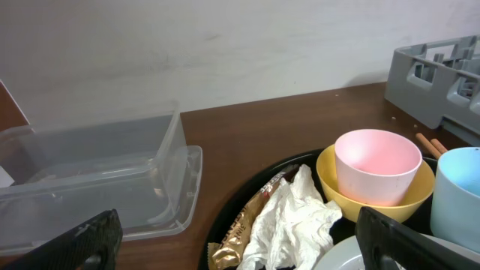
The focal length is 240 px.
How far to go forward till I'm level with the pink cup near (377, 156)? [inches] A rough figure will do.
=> 6 in
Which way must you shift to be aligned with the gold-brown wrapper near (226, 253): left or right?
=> Left
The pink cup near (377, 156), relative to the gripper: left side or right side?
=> Right
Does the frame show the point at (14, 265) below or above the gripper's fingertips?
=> Below
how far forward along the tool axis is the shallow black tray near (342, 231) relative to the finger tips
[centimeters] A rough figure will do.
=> 13 cm
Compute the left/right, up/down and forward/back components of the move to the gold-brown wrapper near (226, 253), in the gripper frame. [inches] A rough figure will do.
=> Left: 1 in, down: 5 in, forward: 4 in
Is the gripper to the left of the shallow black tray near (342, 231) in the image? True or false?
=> True
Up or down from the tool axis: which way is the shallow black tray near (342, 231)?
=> Down
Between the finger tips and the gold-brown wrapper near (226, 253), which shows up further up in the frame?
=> The finger tips
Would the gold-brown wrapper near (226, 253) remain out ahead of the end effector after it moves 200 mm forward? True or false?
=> False
